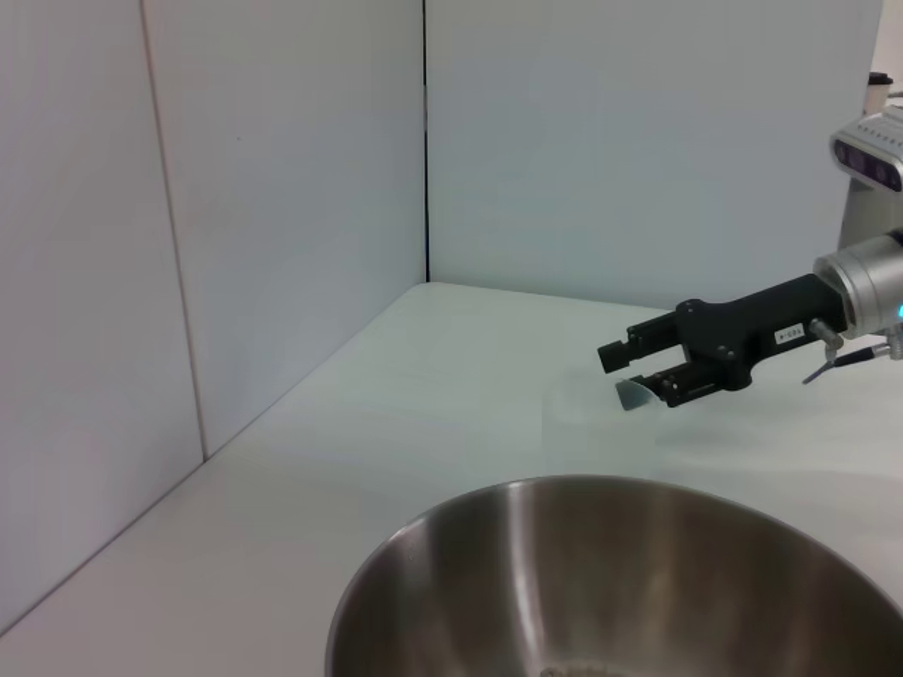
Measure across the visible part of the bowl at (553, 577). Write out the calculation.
Actual size ≈ 20.3 cm
Edges: (356, 576), (862, 576)
Size in pixels = 862 - 356 = 506 px
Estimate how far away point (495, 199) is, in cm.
86.6
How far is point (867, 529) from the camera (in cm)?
51.6
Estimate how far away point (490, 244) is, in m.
0.89
